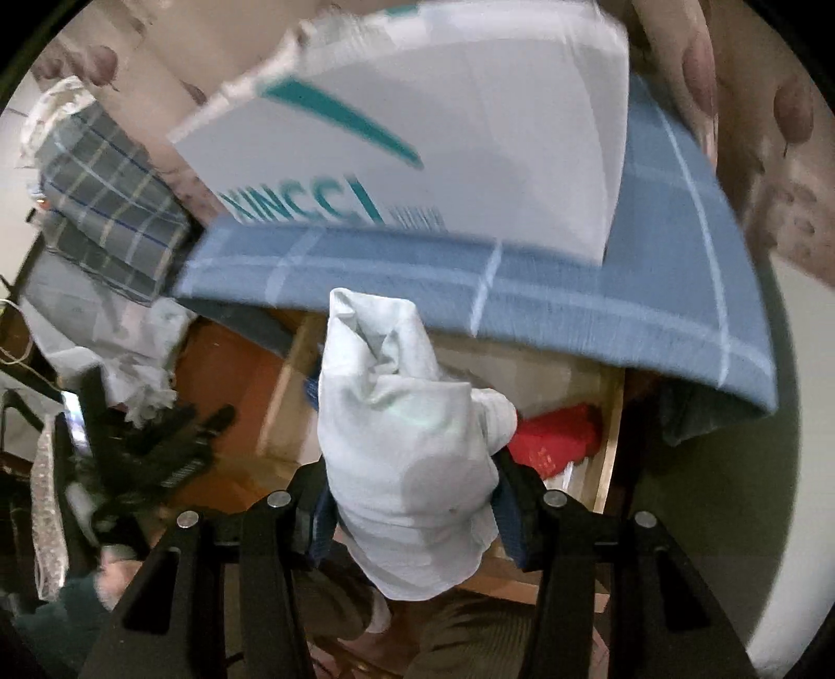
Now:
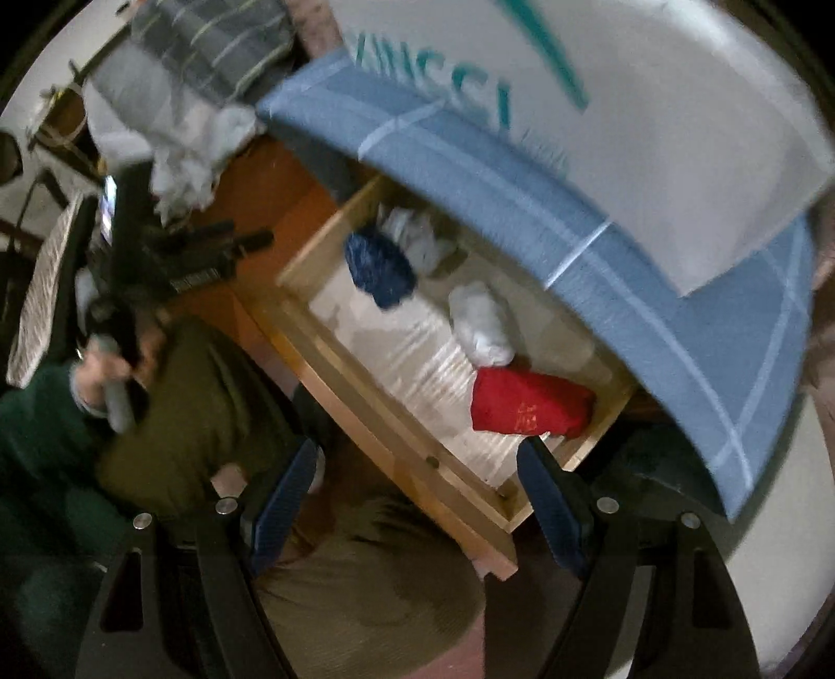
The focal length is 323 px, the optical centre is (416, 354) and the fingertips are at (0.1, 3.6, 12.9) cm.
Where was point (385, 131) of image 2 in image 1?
[284, 271]
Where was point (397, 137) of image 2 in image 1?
[296, 272]
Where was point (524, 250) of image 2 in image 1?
[438, 314]
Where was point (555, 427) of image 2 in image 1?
[574, 455]
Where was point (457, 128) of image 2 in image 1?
[341, 240]
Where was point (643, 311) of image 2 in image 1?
[569, 298]
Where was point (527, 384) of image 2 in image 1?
[527, 433]
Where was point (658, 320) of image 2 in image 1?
[588, 297]
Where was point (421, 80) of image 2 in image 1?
[295, 212]
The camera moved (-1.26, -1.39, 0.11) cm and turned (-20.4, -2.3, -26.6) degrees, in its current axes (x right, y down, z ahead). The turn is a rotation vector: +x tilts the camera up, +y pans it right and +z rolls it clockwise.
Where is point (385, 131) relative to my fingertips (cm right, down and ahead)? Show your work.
In image 1: (284, 271)
Lens distortion: too large to triangulate
Depth by eye ≈ 15.4 cm
Right of the camera ≈ -1.8 cm
Down from the camera ≈ -12.9 cm
From the fingertips = (right, down, depth) - fingertips = (-1.8, -12.9, 15.4) - (0.1, 3.6, 12.9) = (-1.9, -16.5, 2.5) cm
Is that point where the fingertips would close? no
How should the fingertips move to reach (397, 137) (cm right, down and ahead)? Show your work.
In image 1: (296, 272)
Lens distortion: too large to triangulate
Depth by eye ≈ 15.2 cm
Right of the camera ≈ -1.1 cm
Down from the camera ≈ -12.2 cm
From the fingertips = (right, down, depth) - fingertips = (-1.1, -12.2, 15.2) - (0.1, 3.6, 12.9) = (-1.2, -15.8, 2.3) cm
Is that point where the fingertips would close? no
